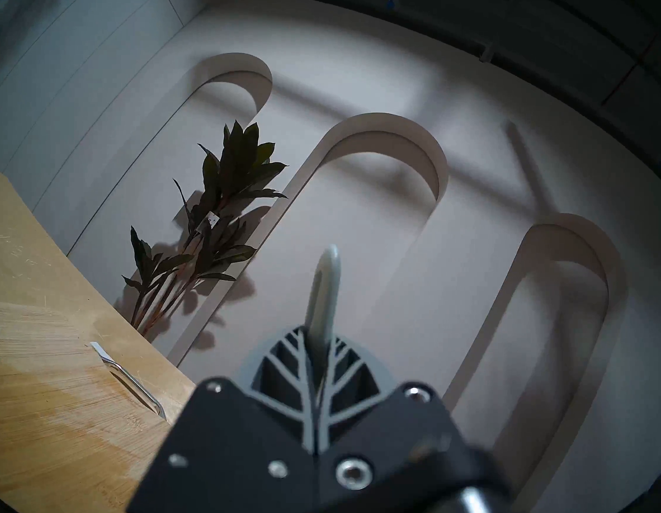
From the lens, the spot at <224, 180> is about 144.1 cm away.
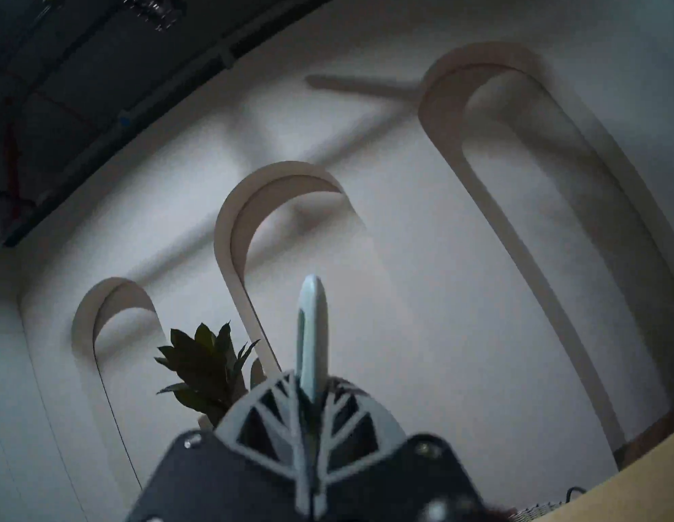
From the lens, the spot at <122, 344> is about 206.4 cm away.
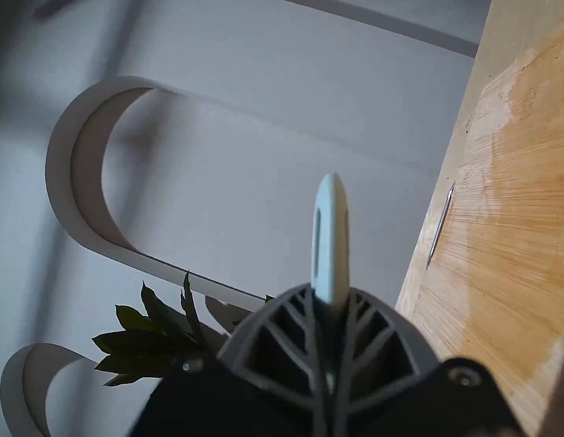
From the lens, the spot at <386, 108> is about 149.6 cm away.
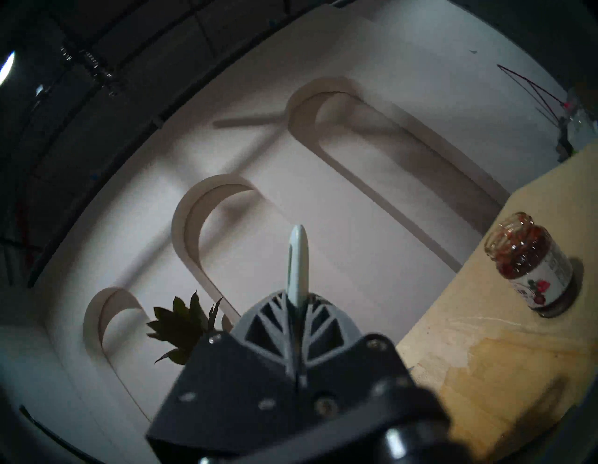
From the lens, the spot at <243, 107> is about 194.5 cm away.
